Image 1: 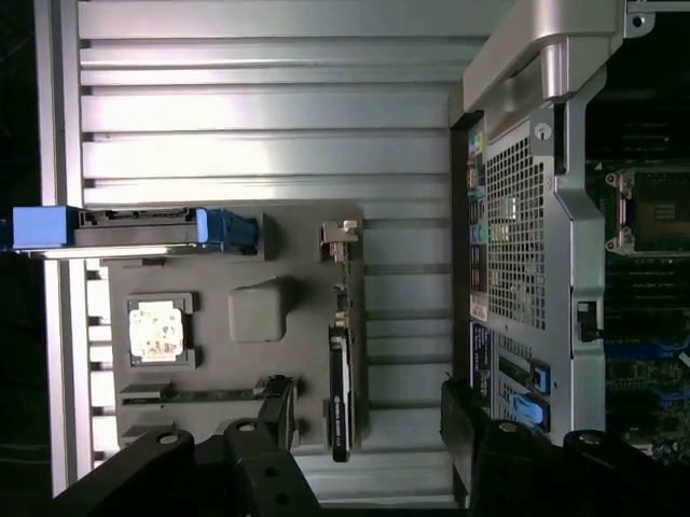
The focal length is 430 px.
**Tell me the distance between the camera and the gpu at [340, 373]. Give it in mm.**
291mm

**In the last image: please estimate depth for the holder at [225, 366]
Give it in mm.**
365mm

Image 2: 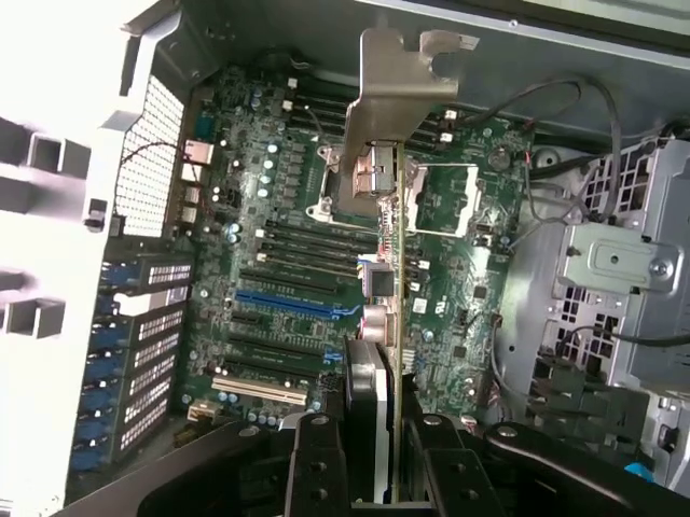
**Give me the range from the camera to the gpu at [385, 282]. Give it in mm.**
141mm

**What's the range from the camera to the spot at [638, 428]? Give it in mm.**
322mm

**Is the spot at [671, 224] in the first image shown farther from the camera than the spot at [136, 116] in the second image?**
Yes

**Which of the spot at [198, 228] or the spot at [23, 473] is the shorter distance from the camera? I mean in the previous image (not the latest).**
The spot at [198, 228]

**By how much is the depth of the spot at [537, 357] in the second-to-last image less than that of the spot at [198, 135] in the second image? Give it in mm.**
137mm

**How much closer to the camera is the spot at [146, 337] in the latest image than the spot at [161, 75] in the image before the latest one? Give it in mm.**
53mm

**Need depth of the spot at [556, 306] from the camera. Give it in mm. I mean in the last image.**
412mm

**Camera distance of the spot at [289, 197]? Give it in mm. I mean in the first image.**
368mm

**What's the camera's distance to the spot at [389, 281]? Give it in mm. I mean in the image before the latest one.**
372mm

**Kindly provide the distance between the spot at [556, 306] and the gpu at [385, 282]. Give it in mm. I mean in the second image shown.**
335mm

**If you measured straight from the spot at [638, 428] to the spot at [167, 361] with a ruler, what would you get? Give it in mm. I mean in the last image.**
384mm

